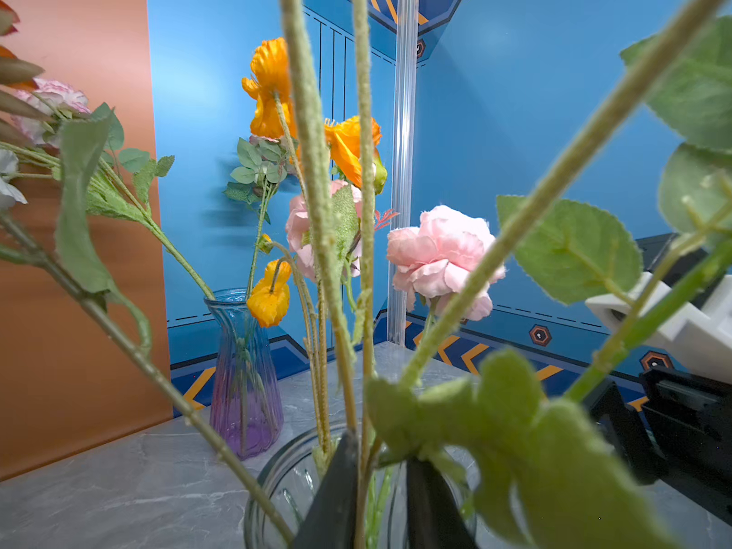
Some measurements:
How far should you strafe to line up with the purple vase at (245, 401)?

left 19.7cm

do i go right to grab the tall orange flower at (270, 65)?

no

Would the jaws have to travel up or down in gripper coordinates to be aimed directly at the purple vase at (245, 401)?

down

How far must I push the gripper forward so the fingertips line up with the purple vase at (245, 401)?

26.3cm

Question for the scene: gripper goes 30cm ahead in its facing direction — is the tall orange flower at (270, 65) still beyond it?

no

